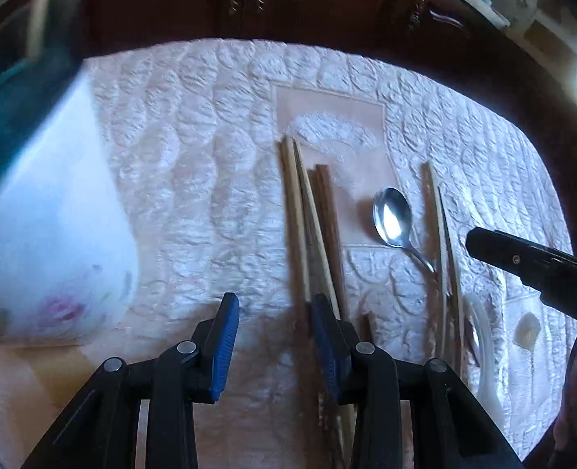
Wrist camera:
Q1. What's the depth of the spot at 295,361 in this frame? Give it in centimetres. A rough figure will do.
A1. 12 cm.

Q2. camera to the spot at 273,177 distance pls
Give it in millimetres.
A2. It's roughly 164 mm from the lens.

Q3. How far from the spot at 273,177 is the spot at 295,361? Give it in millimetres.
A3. ~114 mm

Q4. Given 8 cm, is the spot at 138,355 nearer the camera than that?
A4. no

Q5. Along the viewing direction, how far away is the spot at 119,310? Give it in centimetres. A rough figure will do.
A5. Somewhere near 10 cm.

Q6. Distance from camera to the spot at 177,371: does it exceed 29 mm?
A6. yes

